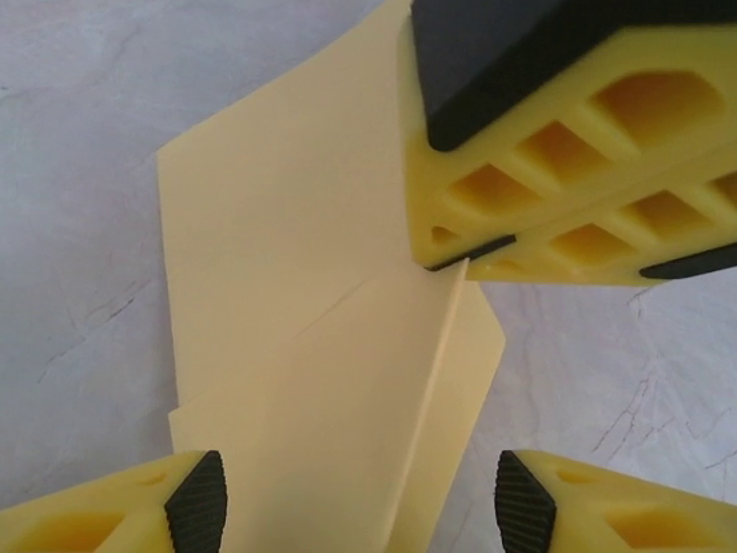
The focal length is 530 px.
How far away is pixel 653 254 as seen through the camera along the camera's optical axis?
77 mm

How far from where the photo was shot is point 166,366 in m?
0.14

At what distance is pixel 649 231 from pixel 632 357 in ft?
0.33

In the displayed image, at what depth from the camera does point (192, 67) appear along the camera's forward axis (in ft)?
0.69

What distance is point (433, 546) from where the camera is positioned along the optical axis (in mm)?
124

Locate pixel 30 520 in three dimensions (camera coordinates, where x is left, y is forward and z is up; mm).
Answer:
(43, 65, -31)

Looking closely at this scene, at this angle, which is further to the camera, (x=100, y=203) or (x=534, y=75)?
(x=100, y=203)

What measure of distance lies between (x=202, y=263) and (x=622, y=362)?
130 millimetres

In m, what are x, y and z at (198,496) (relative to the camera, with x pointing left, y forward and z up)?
(0.026, 0.079, -0.034)

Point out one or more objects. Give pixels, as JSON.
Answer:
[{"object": "paper", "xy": [298, 333]}]

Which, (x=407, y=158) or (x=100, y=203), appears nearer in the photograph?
(x=407, y=158)

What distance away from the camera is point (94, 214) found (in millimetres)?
163

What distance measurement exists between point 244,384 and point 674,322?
13.7 cm

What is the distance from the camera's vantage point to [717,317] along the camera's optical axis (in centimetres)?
17.4

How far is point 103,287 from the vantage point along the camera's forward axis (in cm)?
14.9

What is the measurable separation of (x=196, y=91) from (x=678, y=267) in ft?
0.59

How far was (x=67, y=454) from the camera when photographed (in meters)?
0.12

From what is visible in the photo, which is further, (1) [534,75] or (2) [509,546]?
(2) [509,546]
